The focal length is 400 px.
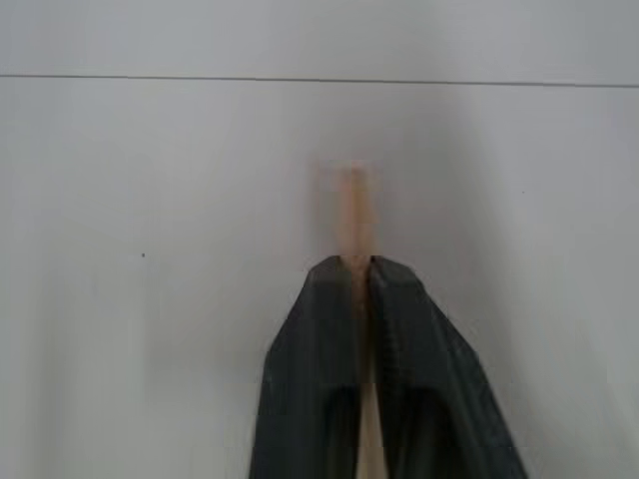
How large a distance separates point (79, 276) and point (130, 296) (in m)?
0.016

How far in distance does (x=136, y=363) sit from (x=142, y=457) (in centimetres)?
2.2

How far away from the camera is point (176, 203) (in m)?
0.114

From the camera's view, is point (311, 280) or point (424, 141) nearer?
point (311, 280)

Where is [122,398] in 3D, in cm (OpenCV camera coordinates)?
(-4.9, 4.0, 9.8)

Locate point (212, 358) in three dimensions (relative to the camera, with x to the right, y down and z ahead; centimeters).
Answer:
(-2.7, 3.0, 10.1)

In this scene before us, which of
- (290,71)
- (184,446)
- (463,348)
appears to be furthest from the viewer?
(290,71)

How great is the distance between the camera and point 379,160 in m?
0.119

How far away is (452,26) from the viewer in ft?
0.458

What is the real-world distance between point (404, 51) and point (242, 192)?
0.076 meters

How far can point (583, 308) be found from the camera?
0.355ft

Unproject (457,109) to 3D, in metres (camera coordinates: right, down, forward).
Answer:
(0.045, -0.043, 0.128)

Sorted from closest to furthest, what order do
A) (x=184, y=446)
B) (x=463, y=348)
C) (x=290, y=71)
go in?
(x=463, y=348) → (x=184, y=446) → (x=290, y=71)

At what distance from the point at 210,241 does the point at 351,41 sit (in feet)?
0.279

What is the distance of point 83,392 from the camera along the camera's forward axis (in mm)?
99

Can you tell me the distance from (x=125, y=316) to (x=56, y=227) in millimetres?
34

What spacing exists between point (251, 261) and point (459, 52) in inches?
4.02

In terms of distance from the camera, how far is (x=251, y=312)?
4.09 inches

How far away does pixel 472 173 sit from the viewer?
4.74 inches

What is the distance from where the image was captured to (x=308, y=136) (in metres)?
0.122

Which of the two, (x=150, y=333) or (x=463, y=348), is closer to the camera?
(x=463, y=348)

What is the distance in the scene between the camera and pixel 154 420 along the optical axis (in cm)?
9.6

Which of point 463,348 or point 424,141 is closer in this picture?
point 463,348
